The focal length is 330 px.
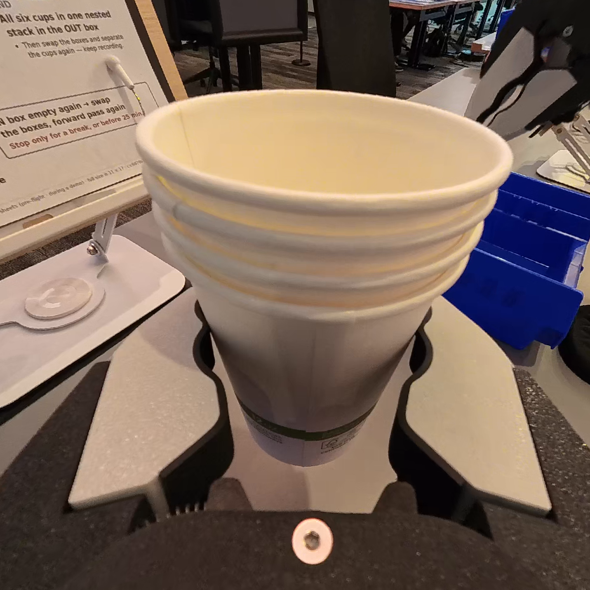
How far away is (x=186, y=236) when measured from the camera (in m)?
0.07

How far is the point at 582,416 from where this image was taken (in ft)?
0.97

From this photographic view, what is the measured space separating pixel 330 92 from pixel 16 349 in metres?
0.38

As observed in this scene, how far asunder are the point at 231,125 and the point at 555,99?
11.08 inches

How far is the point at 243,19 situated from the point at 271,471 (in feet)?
2.88

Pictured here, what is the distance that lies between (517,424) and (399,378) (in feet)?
0.88

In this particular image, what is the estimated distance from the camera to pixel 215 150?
0.358ft

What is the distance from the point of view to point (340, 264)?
62 mm

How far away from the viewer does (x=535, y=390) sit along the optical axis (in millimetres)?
77

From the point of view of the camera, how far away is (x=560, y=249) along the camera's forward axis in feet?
1.40

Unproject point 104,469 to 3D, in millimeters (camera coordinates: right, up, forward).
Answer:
(-35, -33, 63)

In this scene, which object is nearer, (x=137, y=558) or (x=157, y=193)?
(x=137, y=558)

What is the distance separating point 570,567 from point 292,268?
0.07 metres

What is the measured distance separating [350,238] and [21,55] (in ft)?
1.00

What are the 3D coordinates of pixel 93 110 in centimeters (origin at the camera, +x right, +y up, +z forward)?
(-15.5, 14.3, 27.6)

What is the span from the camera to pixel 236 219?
61 mm

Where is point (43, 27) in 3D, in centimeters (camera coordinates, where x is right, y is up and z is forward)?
(-17.2, 18.4, 25.0)

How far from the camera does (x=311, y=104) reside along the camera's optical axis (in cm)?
11.9

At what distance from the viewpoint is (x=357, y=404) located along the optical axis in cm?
11.1
